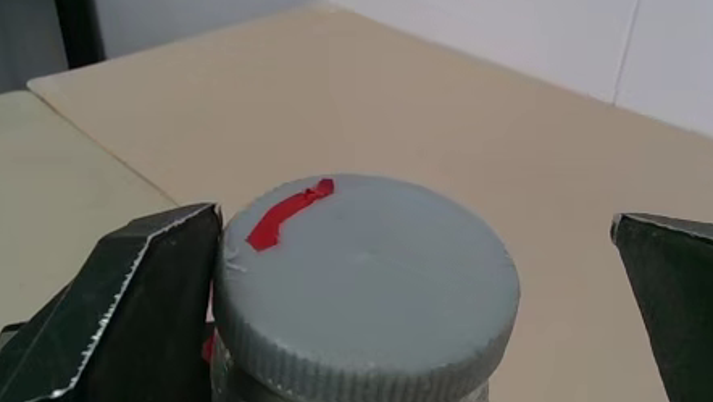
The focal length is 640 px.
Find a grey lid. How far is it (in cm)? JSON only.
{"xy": [378, 309], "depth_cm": 7.6}
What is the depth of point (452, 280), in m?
0.083
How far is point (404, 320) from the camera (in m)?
0.075
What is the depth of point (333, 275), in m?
0.081
